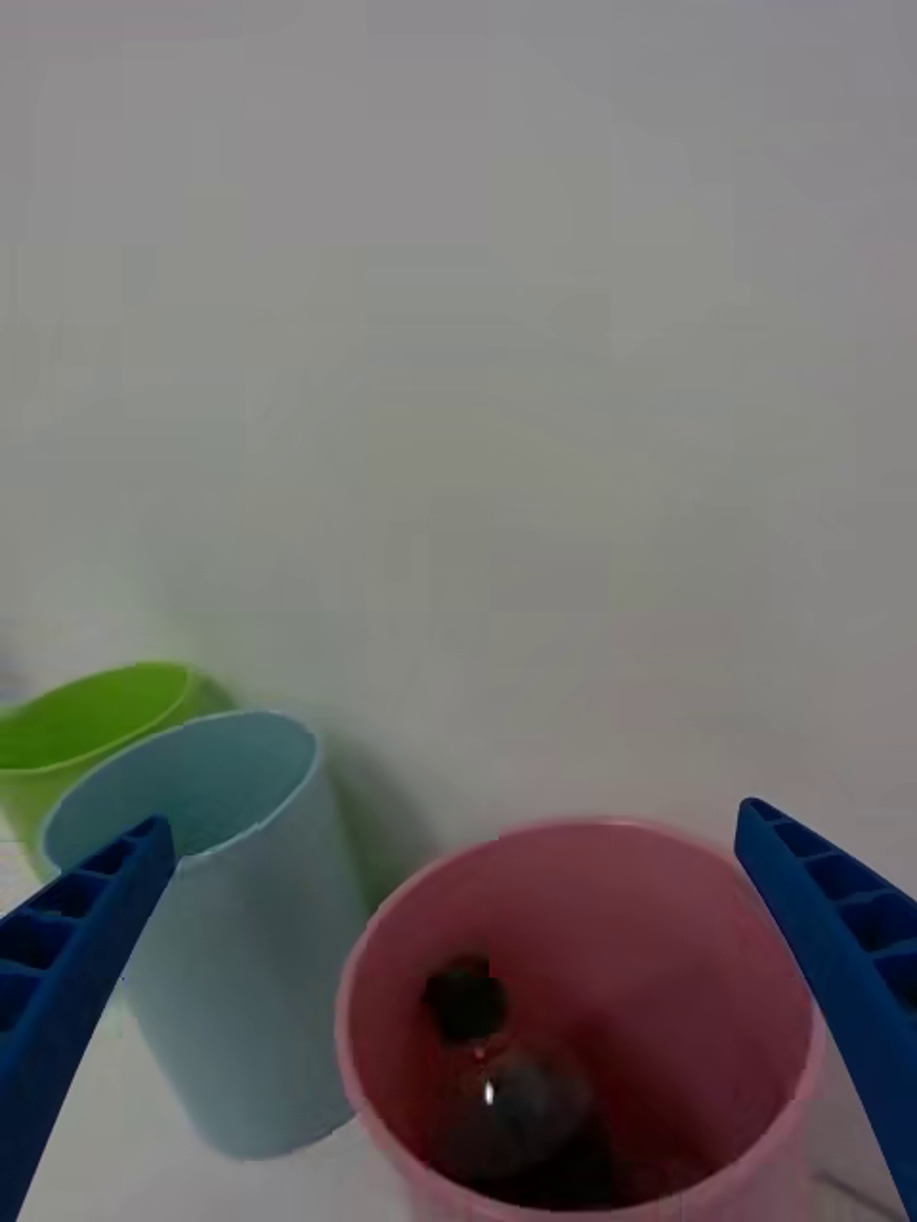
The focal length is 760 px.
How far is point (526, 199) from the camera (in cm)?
27.8
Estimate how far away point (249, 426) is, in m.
0.43
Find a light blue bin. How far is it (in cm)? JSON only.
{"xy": [226, 919], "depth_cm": 38.6}
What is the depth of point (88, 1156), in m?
0.47
